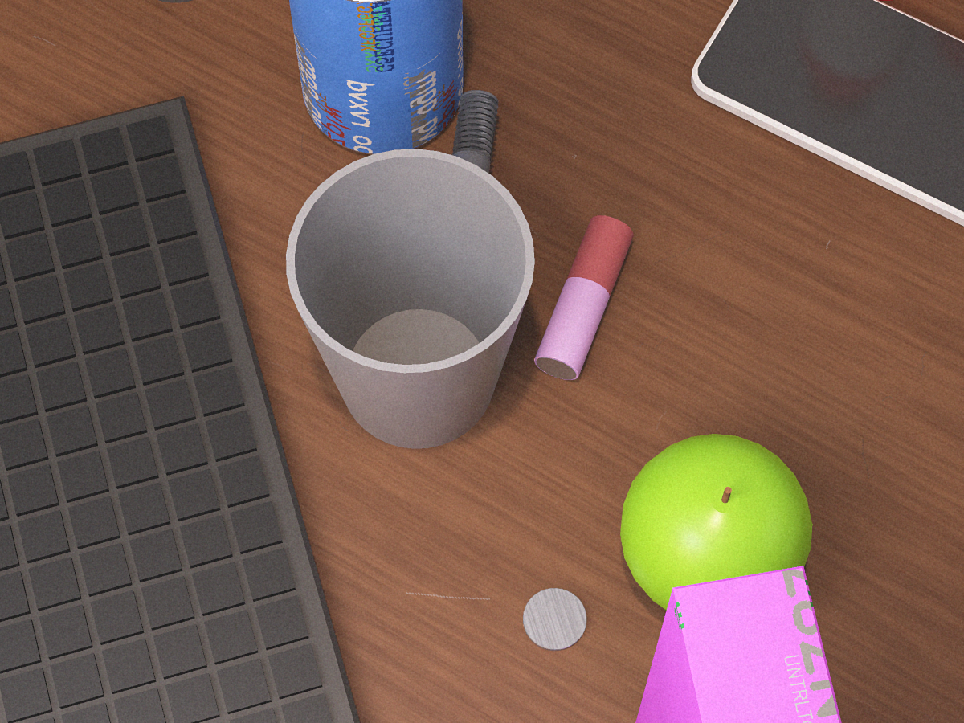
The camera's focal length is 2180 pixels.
[request] Does the coin at pixel (554, 619) sit beyond the 300 millimetres mark from the camera?
[reply] yes
[request] How much distance separates the camera from the battery at pixel (584, 297)?
[reply] 843 millimetres
[request] Quick one: depth of the cup at pixel (411, 289)?
[reply] 844 millimetres
[request] distance camera the point at (643, 383)
[reply] 849 millimetres
[request] What's the spatial distance between the cup at pixel (411, 289) and the coin at pixel (554, 619)?
[reply] 139 millimetres
